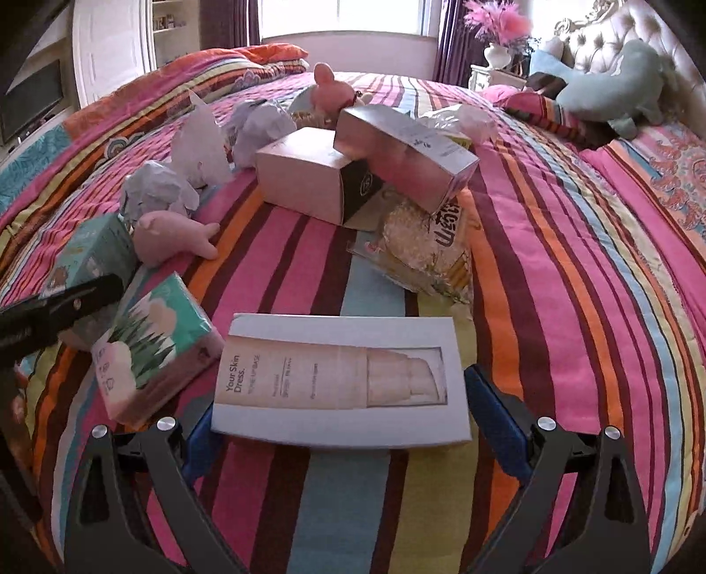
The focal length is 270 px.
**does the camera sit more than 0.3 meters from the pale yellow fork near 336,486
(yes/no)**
I don't see a pale yellow fork.

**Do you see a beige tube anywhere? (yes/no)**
Yes

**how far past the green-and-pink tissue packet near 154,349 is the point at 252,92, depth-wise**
The point at 252,92 is farther by 0.504 meters.

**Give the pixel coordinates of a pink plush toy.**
172,234

